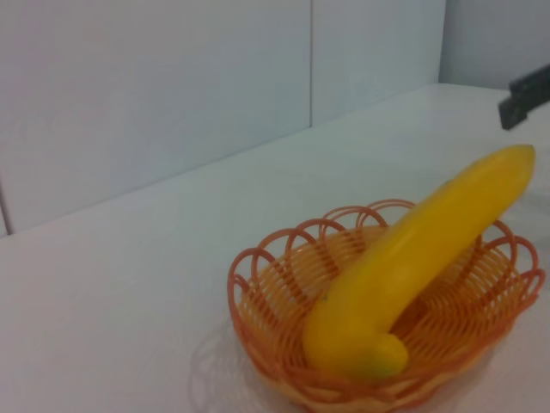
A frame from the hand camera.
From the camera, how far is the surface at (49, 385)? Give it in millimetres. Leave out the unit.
263
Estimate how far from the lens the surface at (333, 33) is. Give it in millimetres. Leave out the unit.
661
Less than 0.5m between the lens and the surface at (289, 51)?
no
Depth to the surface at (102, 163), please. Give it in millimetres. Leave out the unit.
463
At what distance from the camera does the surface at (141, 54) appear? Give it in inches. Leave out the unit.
18.1
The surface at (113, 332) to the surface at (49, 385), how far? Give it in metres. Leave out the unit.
0.046
